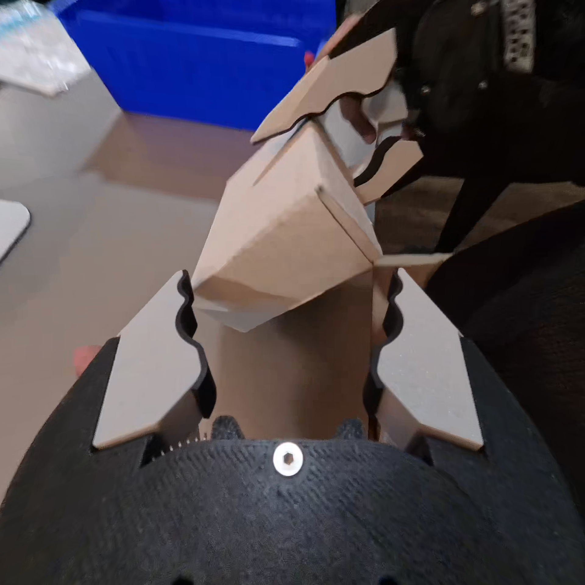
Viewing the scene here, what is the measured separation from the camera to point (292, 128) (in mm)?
163

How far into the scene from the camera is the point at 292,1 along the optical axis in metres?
0.36

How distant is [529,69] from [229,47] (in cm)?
26.8

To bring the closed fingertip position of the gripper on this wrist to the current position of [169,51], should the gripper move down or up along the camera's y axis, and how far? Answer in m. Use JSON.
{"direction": "up", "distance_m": 0.254}

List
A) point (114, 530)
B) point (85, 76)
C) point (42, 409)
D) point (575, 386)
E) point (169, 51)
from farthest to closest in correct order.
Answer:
point (85, 76) → point (169, 51) → point (42, 409) → point (575, 386) → point (114, 530)

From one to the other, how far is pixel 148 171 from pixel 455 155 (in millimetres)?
359

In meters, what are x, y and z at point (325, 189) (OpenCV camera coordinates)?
(0.014, -0.043, 0.103)

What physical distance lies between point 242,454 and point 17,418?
257mm

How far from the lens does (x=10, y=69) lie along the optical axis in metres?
0.40

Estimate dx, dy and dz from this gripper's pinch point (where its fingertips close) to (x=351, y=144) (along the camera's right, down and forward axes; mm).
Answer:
(80, -189, 184)

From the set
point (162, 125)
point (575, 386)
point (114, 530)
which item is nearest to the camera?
point (114, 530)

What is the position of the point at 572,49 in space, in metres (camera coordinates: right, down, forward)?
(0.120, -0.104, 0.105)

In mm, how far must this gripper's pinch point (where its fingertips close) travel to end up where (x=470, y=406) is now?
109

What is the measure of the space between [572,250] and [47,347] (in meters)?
0.45

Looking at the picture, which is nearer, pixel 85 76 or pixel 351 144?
pixel 351 144

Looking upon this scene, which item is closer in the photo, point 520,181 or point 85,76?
point 520,181

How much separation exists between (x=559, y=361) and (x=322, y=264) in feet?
0.56

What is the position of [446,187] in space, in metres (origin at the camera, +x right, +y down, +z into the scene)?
(0.826, -0.565, 1.317)

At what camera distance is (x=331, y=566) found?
3.8 cm

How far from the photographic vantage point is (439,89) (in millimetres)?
160

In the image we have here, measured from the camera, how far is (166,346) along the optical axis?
81 millimetres

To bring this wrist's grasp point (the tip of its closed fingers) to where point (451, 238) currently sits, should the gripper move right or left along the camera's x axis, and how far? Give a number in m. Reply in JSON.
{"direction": "right", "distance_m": 0.282}

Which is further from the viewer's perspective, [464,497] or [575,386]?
[575,386]

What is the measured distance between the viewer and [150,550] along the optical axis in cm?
3.9

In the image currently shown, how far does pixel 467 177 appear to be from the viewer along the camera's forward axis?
0.956ft

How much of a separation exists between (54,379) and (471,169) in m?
0.46

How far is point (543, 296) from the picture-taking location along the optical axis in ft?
0.62
